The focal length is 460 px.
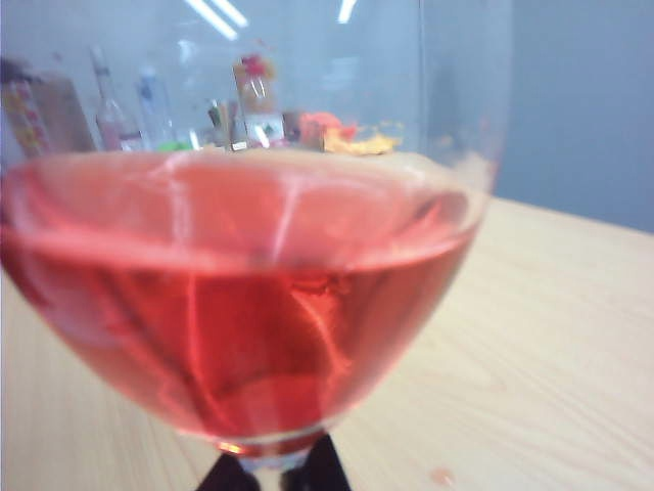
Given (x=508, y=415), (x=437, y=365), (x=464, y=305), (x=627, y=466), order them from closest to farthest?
(x=627, y=466) → (x=508, y=415) → (x=437, y=365) → (x=464, y=305)

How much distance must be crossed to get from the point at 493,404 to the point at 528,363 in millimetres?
61

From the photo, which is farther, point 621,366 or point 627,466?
point 621,366

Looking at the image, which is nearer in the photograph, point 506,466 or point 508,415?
point 506,466

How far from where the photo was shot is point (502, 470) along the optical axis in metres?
0.28

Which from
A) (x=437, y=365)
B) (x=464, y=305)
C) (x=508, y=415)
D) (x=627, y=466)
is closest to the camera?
(x=627, y=466)

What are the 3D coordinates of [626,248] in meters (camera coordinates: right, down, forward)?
(0.358, 0.005, 0.569)

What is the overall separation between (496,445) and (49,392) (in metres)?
0.36

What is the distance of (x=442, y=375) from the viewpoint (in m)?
0.37

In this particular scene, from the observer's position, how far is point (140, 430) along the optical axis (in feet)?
1.13

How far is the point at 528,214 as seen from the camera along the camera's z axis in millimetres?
724

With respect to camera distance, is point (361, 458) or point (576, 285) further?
point (576, 285)

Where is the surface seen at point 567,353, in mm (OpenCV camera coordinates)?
(193, 90, 384)

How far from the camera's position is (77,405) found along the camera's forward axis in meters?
0.38

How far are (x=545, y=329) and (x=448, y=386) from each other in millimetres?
122

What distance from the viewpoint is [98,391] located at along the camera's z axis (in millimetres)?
394

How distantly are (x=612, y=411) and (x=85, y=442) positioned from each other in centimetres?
37.1

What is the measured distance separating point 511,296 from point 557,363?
119 mm

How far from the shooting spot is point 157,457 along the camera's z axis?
317 mm

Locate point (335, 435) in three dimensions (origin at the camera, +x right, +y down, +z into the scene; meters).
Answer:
(0.002, 0.132, 0.322)

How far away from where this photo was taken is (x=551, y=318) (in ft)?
1.43

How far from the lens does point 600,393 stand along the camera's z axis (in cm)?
33.6

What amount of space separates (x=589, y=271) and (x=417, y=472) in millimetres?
345
